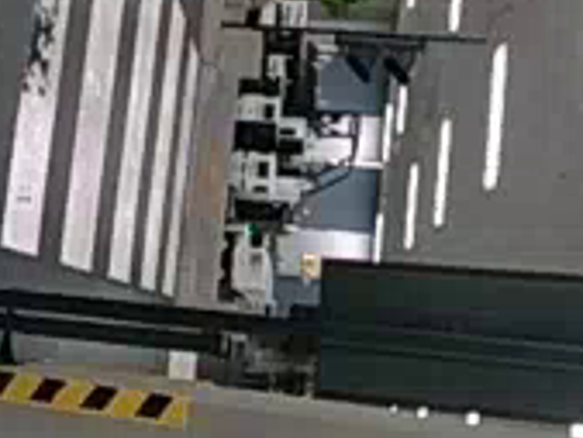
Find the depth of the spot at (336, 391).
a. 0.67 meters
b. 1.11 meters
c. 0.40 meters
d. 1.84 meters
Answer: d.
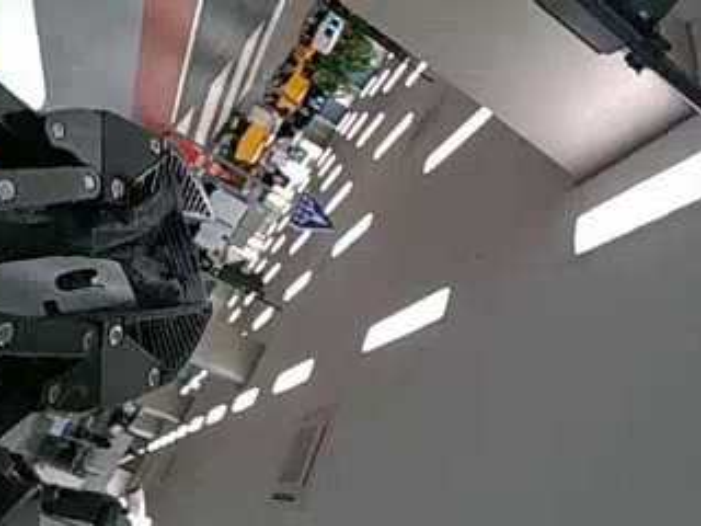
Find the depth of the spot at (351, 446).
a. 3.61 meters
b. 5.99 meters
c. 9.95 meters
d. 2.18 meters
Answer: a.
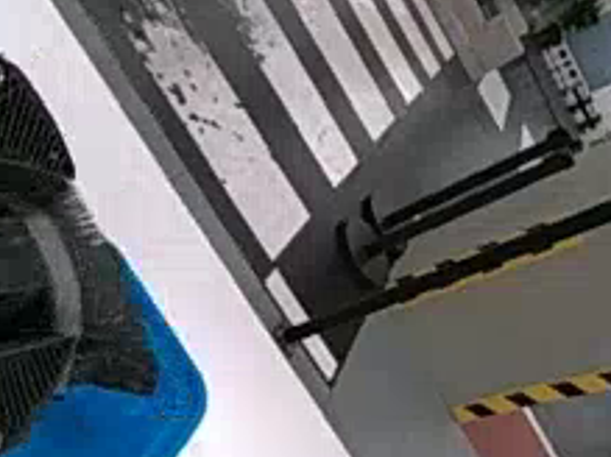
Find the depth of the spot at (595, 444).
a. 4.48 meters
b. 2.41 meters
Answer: a.
